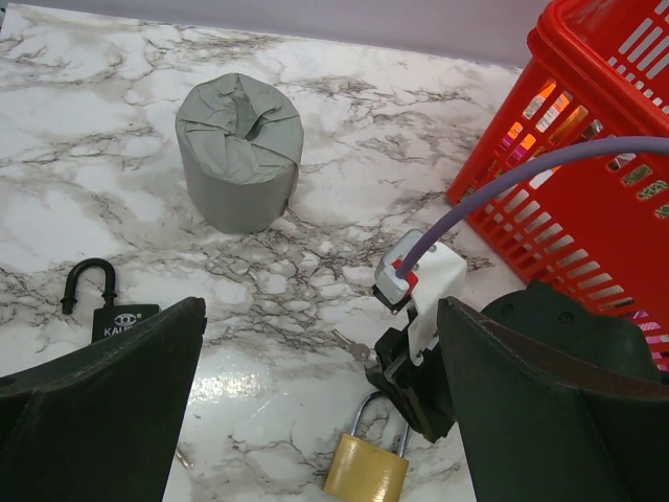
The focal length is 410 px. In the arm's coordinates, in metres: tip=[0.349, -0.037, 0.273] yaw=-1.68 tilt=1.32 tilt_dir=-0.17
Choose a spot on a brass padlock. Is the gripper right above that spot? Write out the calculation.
Brass padlock: pixel (368, 473)
Spot straight below the gripper: (265, 391)
Error right in the picture ≈ 0.091 m
Error up in the picture ≈ -0.067 m
Picture right, in the arm's axes = (cos(yaw), sin(yaw)) = (cos(-1.68), sin(-1.68)) = (-0.109, -0.994)
Picture up, in the arm's axes = (-sin(yaw), cos(yaw)) = (0.994, -0.109)
Move = error right × picture right + error up × picture up = 0.091 × (-0.109, -0.994) + (-0.067) × (0.994, -0.109) = (-0.077, -0.083) m
Goal = tip + move = (0.349, -0.037) + (-0.077, -0.083) = (0.272, -0.120) m
Distance to move = √((-0.077)² + (-0.083)²) = 0.113 m
Lined up (within 0.02 m)? 0.113 ≥ 0.02, so no
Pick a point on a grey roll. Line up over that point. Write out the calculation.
Grey roll: pixel (240, 133)
Spot straight below the gripper: (265, 391)
Error right in the picture ≈ -0.044 m
Error up in the picture ≈ 0.188 m
Picture right, in the arm's axes = (cos(yaw), sin(yaw)) = (cos(-1.68), sin(-1.68)) = (-0.109, -0.994)
Picture up, in the arm's axes = (-sin(yaw), cos(yaw)) = (0.994, -0.109)
Move = error right × picture right + error up × picture up = -0.044 × (-0.109, -0.994) + 0.188 × (0.994, -0.109) = (0.192, 0.023) m
Goal = tip + move = (0.349, -0.037) + (0.192, 0.023) = (0.541, -0.014) m
Distance to move = √(0.192² + 0.023²) = 0.193 m
Lined up to begin with (within 0.02 m)? 0.193 ≥ 0.02, so no
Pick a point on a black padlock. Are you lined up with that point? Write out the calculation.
Black padlock: pixel (112, 319)
Spot straight below the gripper: (265, 391)
Error right in the picture ≈ -0.134 m
Error up in the picture ≈ 0.051 m
Picture right, in the arm's axes = (cos(yaw), sin(yaw)) = (cos(-1.68), sin(-1.68)) = (-0.109, -0.994)
Picture up, in the arm's axes = (-sin(yaw), cos(yaw)) = (0.994, -0.109)
Move = error right × picture right + error up × picture up = -0.134 × (-0.109, -0.994) + 0.051 × (0.994, -0.109) = (0.065, 0.128) m
Goal = tip + move = (0.349, -0.037) + (0.065, 0.128) = (0.414, 0.091) m
Distance to move = √(0.065² + 0.128²) = 0.144 m
Lined up (within 0.02 m)? 0.144 ≥ 0.02, so no
